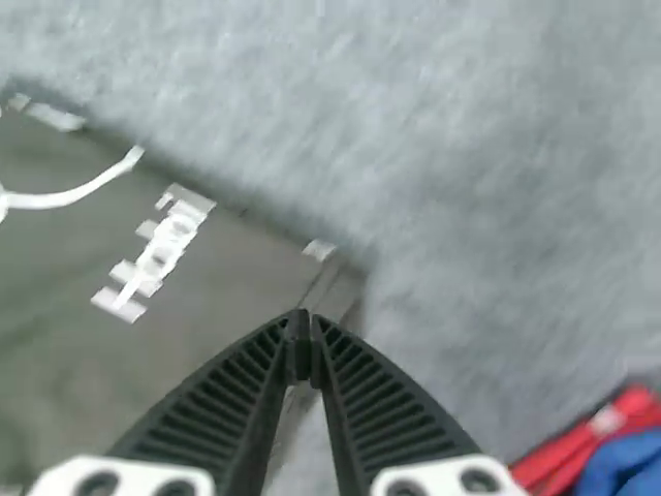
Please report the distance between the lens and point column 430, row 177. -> It's about 209 mm away.
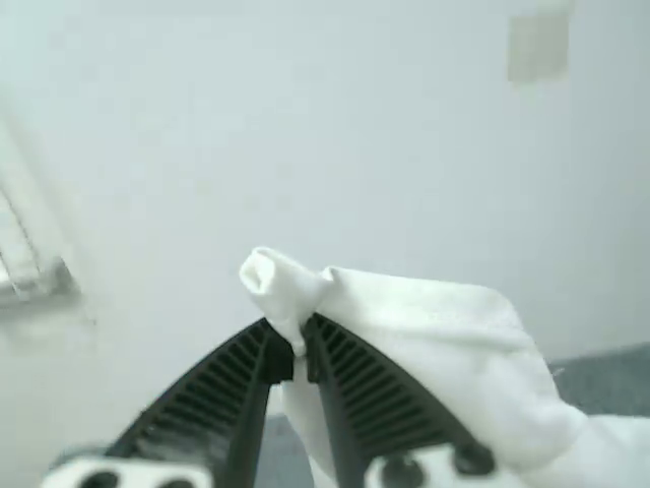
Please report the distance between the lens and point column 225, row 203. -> It's about 499 mm away.
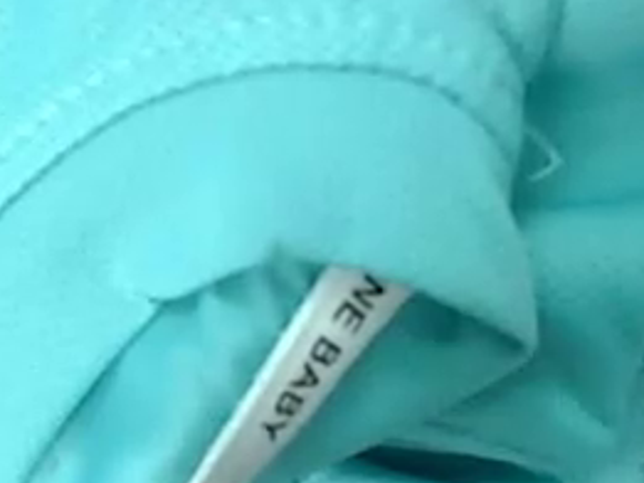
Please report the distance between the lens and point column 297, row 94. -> It's about 105 mm away.
